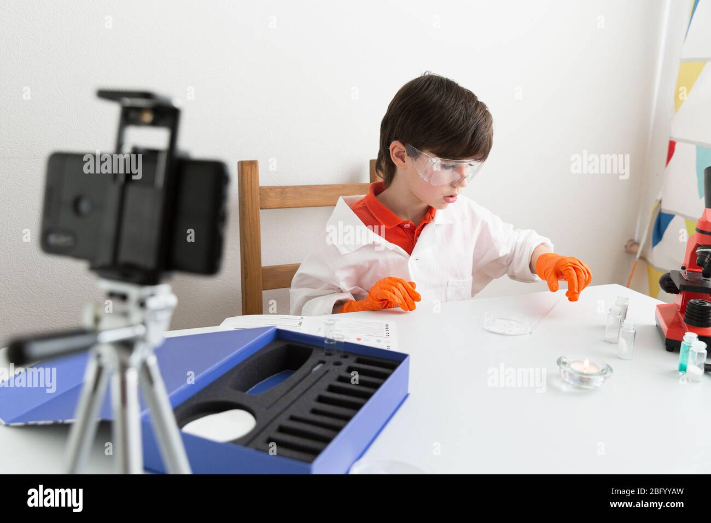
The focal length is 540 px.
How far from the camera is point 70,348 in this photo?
34cm

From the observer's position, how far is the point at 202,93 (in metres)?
1.65

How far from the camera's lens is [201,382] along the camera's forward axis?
0.77 meters

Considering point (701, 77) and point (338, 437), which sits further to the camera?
point (701, 77)

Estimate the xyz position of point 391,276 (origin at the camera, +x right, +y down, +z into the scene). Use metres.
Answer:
(0.10, 0.04, 1.47)

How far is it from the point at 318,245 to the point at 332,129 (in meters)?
0.57

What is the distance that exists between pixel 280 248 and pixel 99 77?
76cm

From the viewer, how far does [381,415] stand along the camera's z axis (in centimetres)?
75

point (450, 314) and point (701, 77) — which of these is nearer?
point (450, 314)

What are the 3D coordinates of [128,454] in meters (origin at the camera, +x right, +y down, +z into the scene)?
(-0.16, 0.14, 0.38)

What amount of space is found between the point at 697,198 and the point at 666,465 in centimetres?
180

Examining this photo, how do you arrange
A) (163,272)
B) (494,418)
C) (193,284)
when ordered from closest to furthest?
(163,272)
(494,418)
(193,284)

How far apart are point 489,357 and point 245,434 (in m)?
0.52

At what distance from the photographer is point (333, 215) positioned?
1529mm

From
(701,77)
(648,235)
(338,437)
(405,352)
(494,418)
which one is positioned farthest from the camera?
(648,235)

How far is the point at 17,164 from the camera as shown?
58.1 inches

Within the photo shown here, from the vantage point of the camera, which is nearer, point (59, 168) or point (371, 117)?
point (59, 168)

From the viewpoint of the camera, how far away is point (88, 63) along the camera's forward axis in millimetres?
1498

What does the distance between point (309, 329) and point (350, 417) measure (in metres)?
0.43

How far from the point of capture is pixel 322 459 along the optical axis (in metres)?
0.58

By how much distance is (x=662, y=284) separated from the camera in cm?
115

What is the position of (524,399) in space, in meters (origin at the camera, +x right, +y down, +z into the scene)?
(0.27, 0.22, 0.86)

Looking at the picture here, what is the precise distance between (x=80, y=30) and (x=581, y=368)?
1512 millimetres
